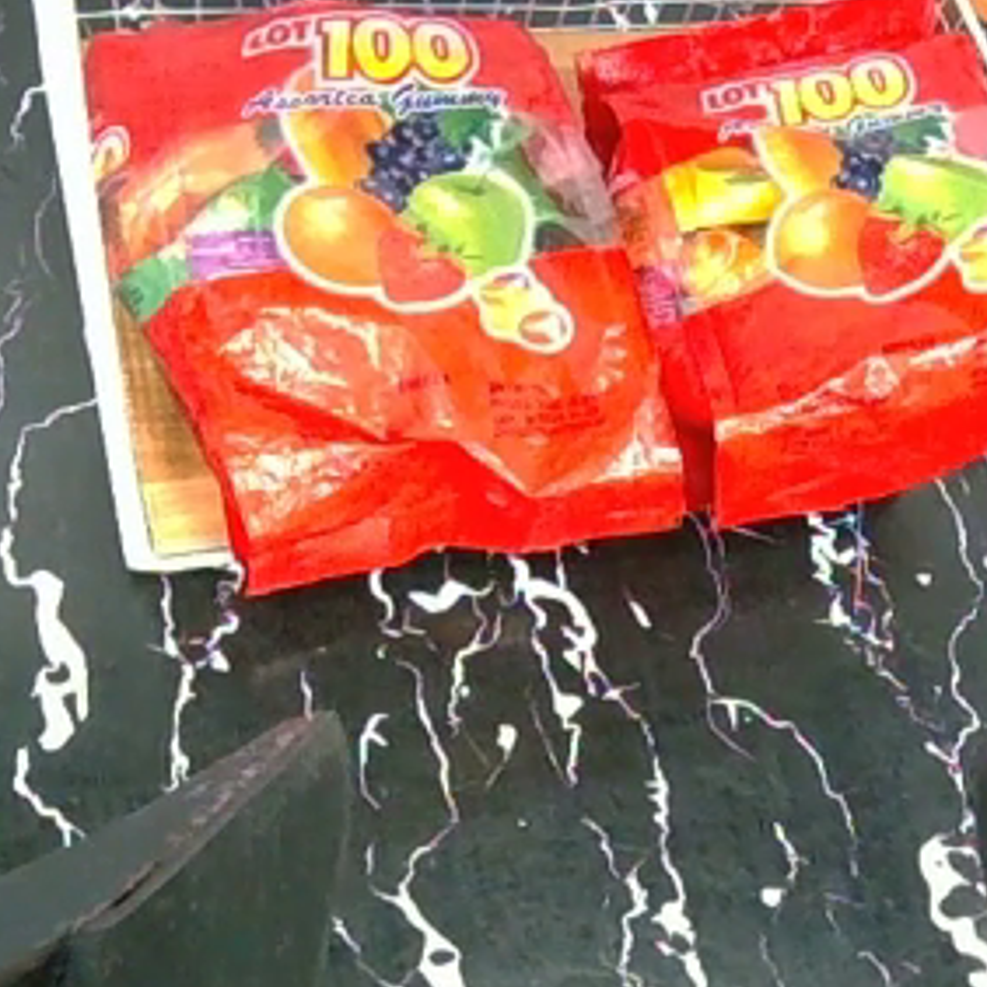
[request] What depth would a depth sensor at the camera report for the red bag at 376,278 in mm? Just the number.
[reply] 371
[request] Tell me the width of the red bag at 376,278 in the real world. Give it in mm. Just the number.
[reply] 131
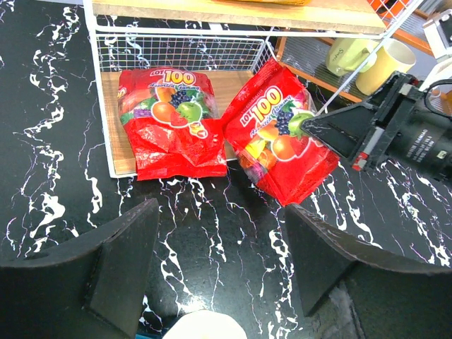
[request] What depth would a depth sensor at the camera report for the bottom shelf board at 228,82 in mm? Just the number.
[reply] 528
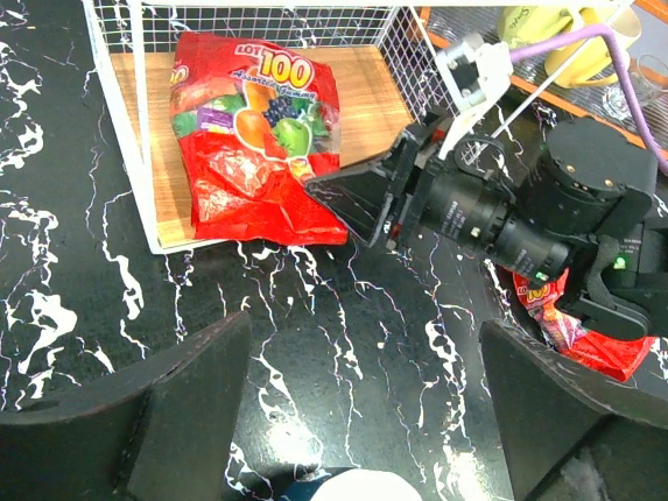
[request] What depth would a depth sensor at the camera report for the red bag at 254,107 in mm? Just the number.
[reply] 366
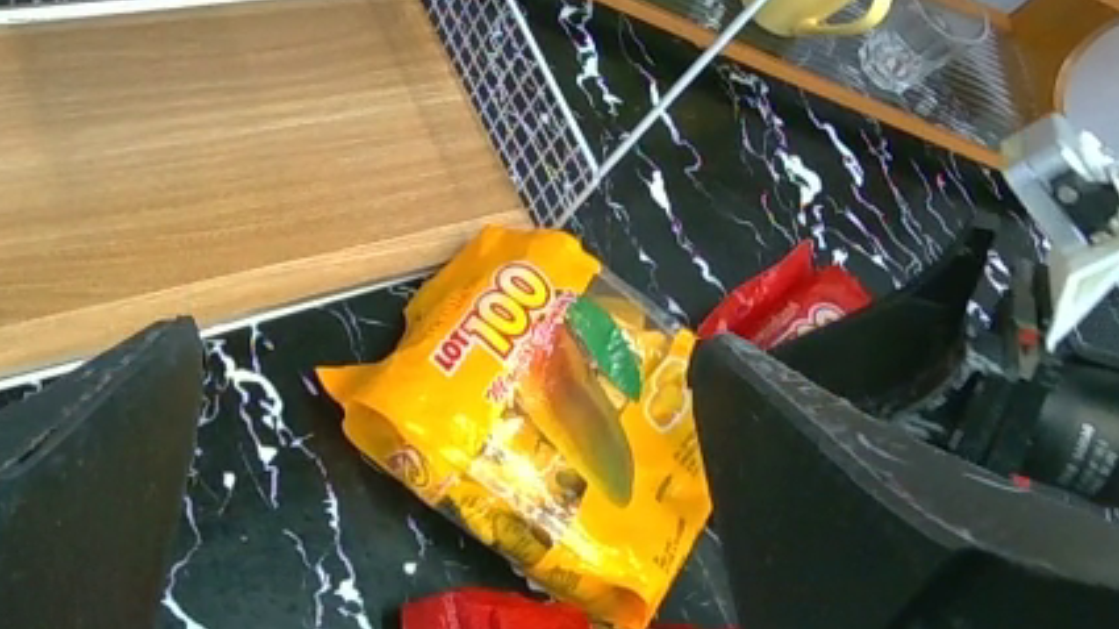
[request] What depth would a depth sensor at the camera report for the orange-yellow bag at 527,406 in mm? Just the number.
[reply] 450
